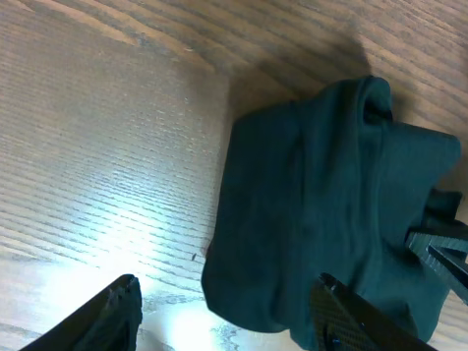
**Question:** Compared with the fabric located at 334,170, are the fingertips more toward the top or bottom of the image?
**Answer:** The fingertips are closer to the bottom edge than the fabric located at 334,170.

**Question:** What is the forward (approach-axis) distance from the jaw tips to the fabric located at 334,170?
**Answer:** Around 0.111 m to go.

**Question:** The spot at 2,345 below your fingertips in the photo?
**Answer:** Yes.

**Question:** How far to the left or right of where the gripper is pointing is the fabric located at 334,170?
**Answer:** 0.068 m right.

